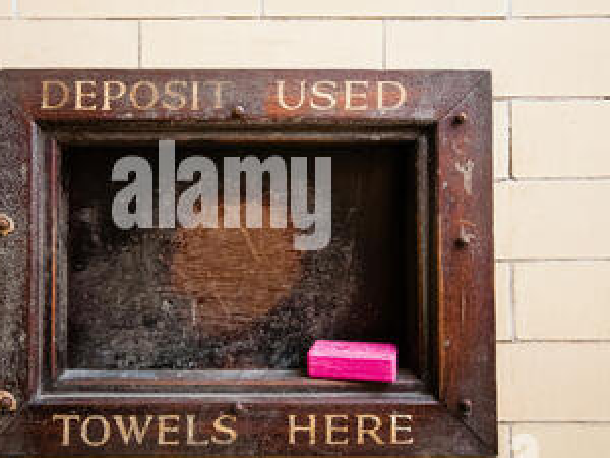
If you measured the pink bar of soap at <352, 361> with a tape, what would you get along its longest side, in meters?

Somewhere around 0.081 m.

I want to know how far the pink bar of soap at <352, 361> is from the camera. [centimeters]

I'd say 67.6 cm.

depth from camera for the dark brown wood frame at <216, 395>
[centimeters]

The depth is 68.1 cm.

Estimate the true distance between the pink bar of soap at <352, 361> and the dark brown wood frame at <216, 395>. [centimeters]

Straight line: 13.0 cm.

